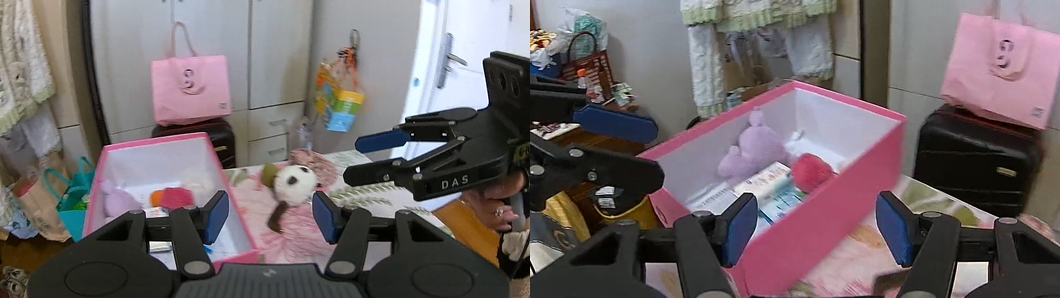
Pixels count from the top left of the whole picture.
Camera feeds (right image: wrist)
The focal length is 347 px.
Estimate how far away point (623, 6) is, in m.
1.31
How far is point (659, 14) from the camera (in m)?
1.46
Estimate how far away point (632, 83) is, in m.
1.47
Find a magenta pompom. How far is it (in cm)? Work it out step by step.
Position in the image: (813, 172)
Edges: (794, 182), (824, 161)
Span in pixels = √((824 - 794)² + (182 - 161)²) = 37 px
Real span ≈ 4.7 cm
Depth = focal length × real span / span in pixels = 347 × 4.7 / 37 = 44.1 cm
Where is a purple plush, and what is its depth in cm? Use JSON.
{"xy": [754, 149], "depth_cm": 48.2}
